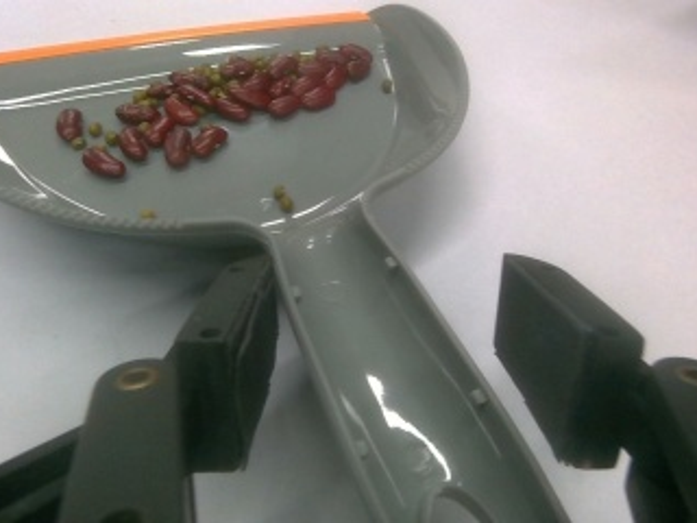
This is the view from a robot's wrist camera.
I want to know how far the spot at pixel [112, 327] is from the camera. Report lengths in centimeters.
In camera coordinates, the spot at pixel [112, 327] has a depth of 12.6 cm.
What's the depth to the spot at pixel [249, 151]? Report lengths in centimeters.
The distance from the camera to the spot at pixel [249, 151] is 17.1 cm.
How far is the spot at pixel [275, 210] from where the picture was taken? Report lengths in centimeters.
The camera sees the spot at pixel [275, 210] at a depth of 15.7 cm.
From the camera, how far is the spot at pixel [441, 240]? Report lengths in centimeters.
The distance between the lens and the spot at pixel [441, 240] is 15.7 cm.
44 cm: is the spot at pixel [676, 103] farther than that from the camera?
No
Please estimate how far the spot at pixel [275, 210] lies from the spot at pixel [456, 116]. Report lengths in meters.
The spot at pixel [275, 210] and the spot at pixel [456, 116] are 0.080 m apart.
